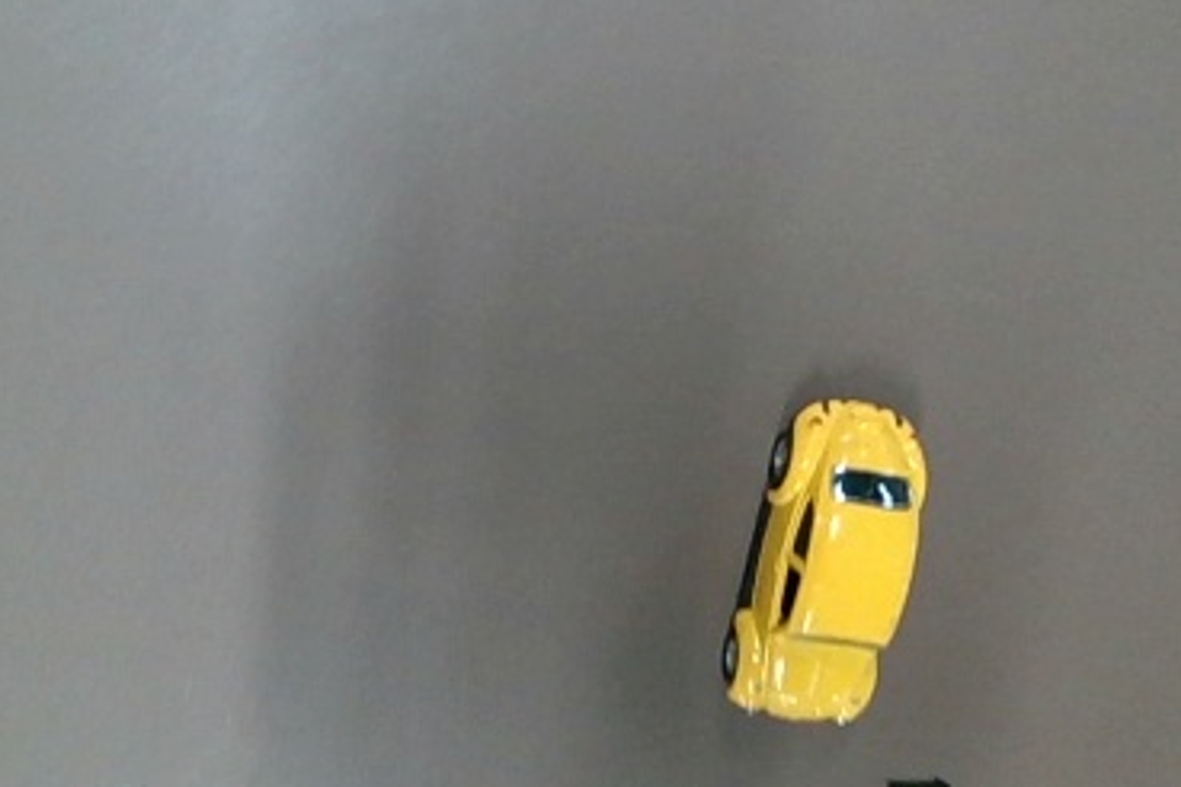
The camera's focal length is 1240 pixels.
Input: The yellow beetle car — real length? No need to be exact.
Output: 10 centimetres
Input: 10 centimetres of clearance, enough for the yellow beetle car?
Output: yes
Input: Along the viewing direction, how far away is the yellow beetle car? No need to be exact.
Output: 38 centimetres
